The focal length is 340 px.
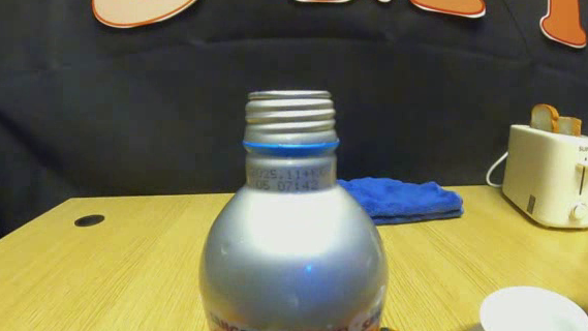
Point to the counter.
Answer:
(67, 297)

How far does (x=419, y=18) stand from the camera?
563 millimetres

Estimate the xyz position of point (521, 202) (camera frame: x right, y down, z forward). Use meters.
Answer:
(0.460, 0.071, 0.551)

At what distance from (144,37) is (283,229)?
0.640 m

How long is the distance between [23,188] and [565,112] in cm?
133.9

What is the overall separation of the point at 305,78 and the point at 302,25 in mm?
116

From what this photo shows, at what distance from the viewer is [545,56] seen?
21.82 inches

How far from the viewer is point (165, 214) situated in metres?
0.568

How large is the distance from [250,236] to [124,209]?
1.968 ft

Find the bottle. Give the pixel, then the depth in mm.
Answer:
(292, 288), 86 mm

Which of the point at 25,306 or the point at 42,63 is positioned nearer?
the point at 25,306

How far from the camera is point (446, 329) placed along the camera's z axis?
0.823 ft

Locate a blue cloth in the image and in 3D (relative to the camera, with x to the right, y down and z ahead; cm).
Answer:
(402,199), at (19.1, 6.4, 55.5)

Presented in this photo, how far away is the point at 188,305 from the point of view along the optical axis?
0.304m

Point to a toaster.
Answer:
[553, 174]

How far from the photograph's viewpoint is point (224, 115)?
24.51 inches

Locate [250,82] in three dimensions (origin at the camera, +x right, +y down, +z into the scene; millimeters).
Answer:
(-81, -179, 601)

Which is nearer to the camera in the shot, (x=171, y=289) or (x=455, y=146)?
(x=171, y=289)

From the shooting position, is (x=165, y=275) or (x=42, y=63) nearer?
(x=165, y=275)

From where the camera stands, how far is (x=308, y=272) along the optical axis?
0.289 feet

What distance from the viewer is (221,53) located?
58.1 centimetres
